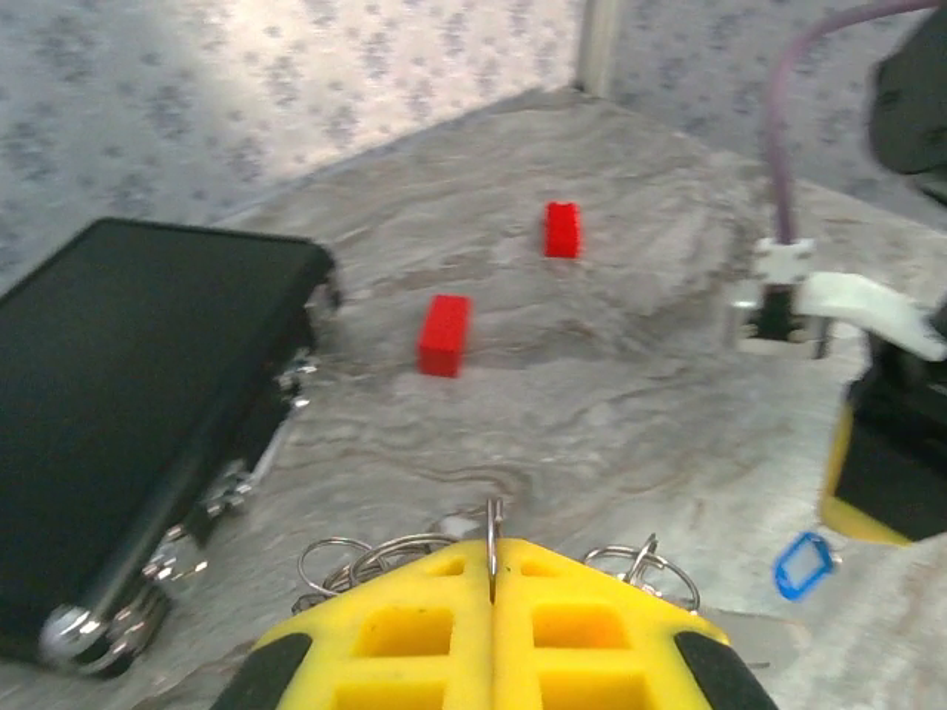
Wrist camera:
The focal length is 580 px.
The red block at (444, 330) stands 3.1 cm high.
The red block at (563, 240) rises 2.3 cm from the table.
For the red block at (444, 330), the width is 3.2 cm.
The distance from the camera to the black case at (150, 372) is 33.8 cm.
